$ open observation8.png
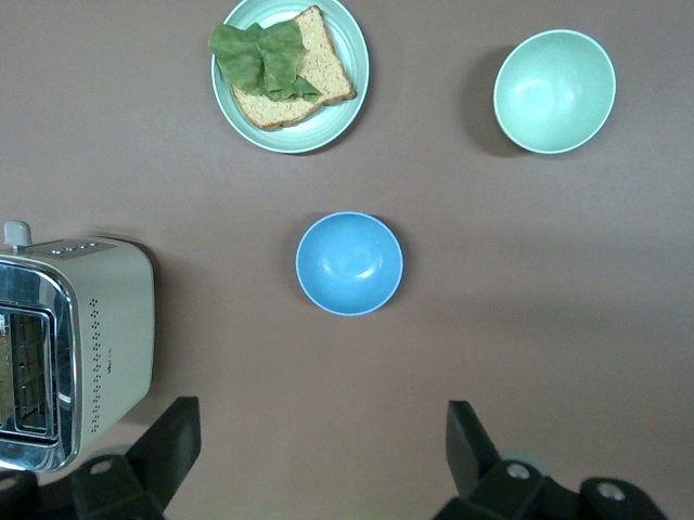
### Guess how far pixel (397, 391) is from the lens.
The scene depth at pixel (397, 391) is 61.7 cm.

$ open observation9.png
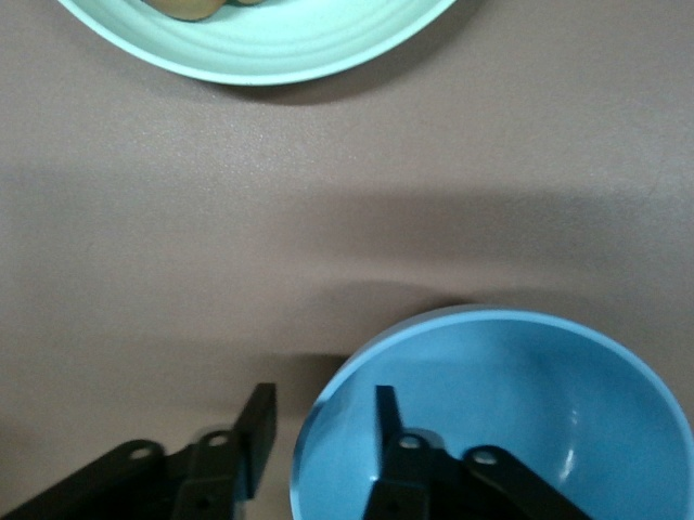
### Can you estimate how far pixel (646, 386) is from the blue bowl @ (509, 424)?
The 3D distance between the blue bowl @ (509, 424) and pixel (646, 386) comes to 6.8 cm.

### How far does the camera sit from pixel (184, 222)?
Measured from the camera, pixel (184, 222) is 18.6 cm away.

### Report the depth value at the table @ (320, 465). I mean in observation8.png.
The table @ (320, 465) sits 64.9 cm from the camera.

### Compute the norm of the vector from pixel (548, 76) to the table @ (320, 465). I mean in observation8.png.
The 3D distance between pixel (548, 76) and the table @ (320, 465) comes to 63.2 cm.

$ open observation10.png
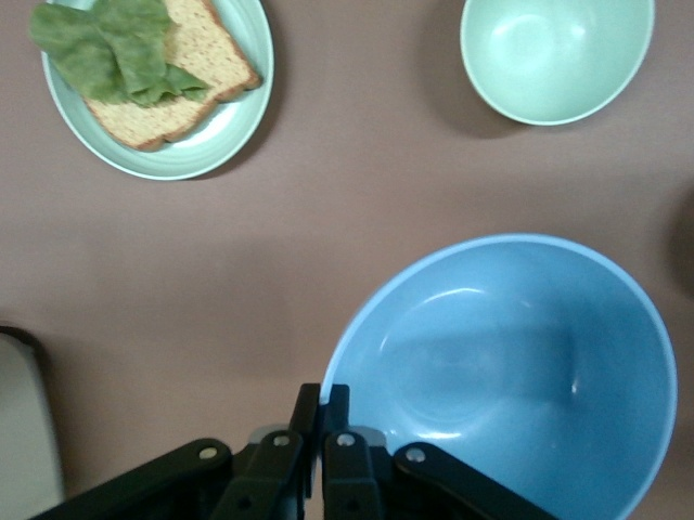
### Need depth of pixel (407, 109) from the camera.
Pixel (407, 109) has a depth from the camera of 37.2 cm.

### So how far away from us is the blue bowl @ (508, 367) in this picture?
In this image, the depth of the blue bowl @ (508, 367) is roughly 19.2 cm.

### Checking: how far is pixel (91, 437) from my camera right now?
Relative to the camera, pixel (91, 437) sits at a depth of 46.6 cm.

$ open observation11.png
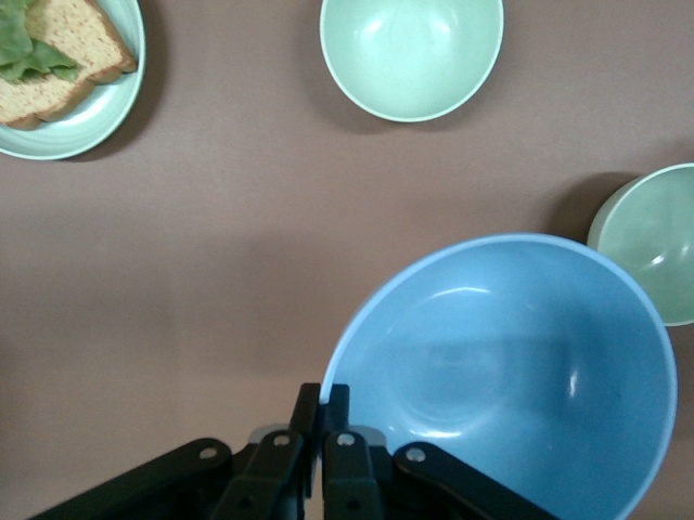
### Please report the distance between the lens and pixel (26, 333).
The scene depth at pixel (26, 333) is 42.8 cm.

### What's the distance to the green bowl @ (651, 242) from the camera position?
The estimated depth of the green bowl @ (651, 242) from the camera is 38.1 cm.

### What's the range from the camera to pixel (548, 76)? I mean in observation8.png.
Pixel (548, 76) sits 51.3 cm from the camera.

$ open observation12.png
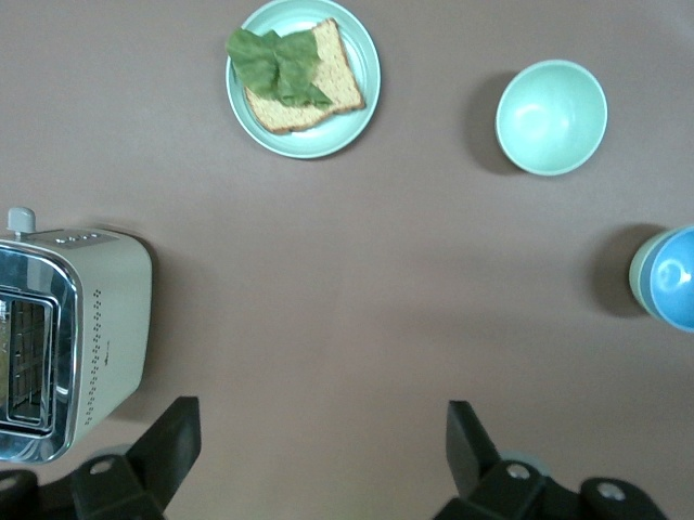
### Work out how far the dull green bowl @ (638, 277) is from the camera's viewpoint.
The scene depth at the dull green bowl @ (638, 277) is 54.8 cm.

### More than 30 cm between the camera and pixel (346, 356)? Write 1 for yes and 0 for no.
1

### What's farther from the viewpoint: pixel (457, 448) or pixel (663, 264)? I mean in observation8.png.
Of pixel (457, 448) and pixel (663, 264), the one sitting further away is pixel (663, 264).

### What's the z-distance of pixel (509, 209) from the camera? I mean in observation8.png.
Pixel (509, 209) is at a depth of 55.8 cm.

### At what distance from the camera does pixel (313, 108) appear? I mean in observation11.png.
As far as I can tell, pixel (313, 108) is 37.5 cm from the camera.

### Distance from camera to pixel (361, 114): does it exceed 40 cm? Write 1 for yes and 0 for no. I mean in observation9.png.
0

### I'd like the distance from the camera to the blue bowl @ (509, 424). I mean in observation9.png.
The estimated depth of the blue bowl @ (509, 424) from the camera is 18.9 cm.

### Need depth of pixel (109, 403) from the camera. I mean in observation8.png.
The range from the camera to pixel (109, 403) is 52.3 cm.

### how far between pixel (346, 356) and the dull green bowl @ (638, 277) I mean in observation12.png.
The distance from pixel (346, 356) to the dull green bowl @ (638, 277) is 41.0 cm.

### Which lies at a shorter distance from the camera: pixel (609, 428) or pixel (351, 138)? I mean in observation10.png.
Of pixel (609, 428) and pixel (351, 138), the shallower in depth is pixel (609, 428).

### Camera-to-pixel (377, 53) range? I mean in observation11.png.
Looking through the camera, pixel (377, 53) is about 35.4 cm away.

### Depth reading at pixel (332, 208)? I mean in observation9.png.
The range from the camera to pixel (332, 208) is 18.1 cm.

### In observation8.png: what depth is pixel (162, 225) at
The camera is separated from pixel (162, 225) by 59.9 cm.

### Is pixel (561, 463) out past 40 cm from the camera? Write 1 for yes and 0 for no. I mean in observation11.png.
0

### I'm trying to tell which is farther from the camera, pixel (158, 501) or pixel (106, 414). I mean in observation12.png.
Seen from the camera, of pixel (158, 501) and pixel (106, 414) the further one is pixel (106, 414).

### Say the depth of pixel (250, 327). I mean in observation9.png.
The estimated depth of pixel (250, 327) from the camera is 19.4 cm.

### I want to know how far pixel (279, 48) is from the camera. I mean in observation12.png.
From the lens, pixel (279, 48) is about 52.0 cm away.

